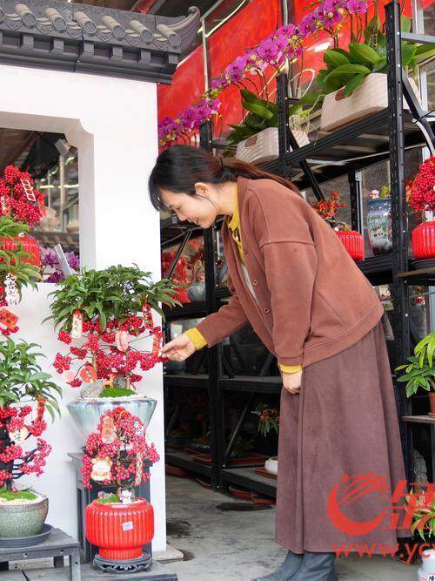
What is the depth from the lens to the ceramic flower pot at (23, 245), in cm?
334.4
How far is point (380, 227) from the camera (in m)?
3.70
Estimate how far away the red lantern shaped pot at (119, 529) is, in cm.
267.6
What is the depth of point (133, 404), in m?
3.04
